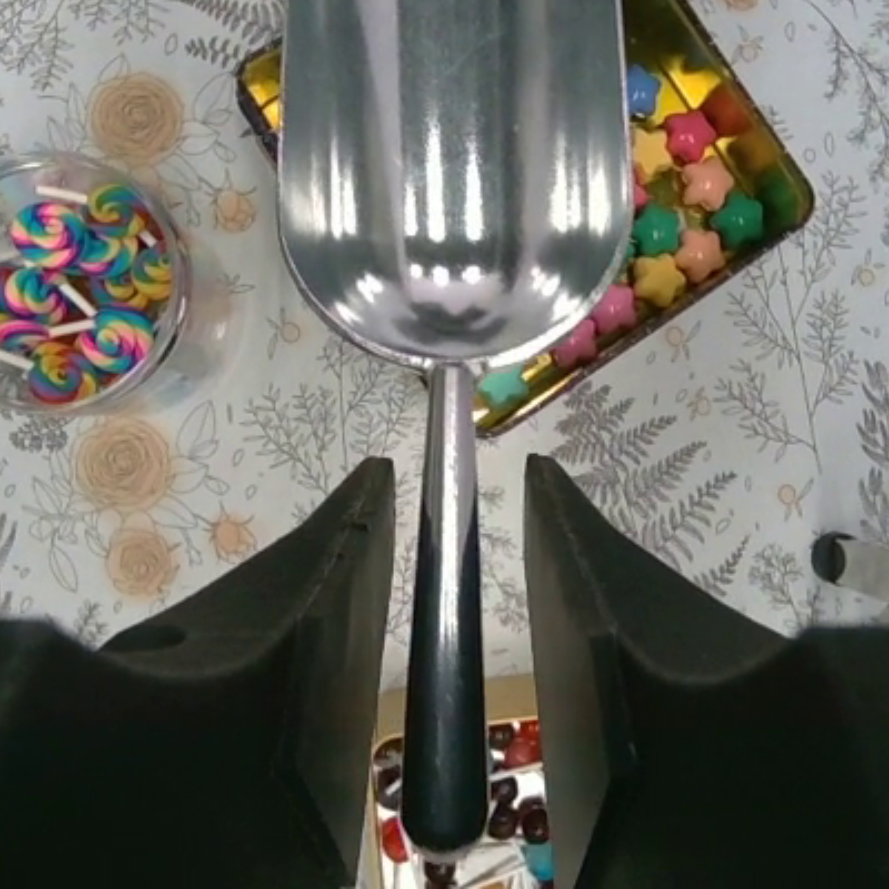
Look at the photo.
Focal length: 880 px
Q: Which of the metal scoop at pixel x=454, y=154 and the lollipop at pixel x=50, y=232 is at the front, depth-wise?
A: That would be the metal scoop.
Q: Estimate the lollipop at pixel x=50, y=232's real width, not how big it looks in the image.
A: Just about 2.5 cm.
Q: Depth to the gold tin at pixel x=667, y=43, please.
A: Its depth is about 36.9 cm.
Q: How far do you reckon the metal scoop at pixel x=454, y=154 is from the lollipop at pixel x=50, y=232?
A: Approximately 22.5 cm.
